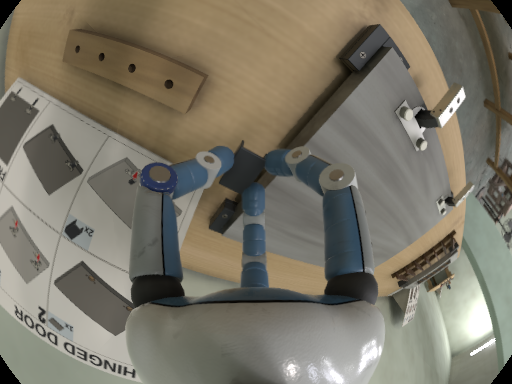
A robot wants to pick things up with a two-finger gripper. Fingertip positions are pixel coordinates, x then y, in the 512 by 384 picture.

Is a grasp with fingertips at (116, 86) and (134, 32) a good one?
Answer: Yes

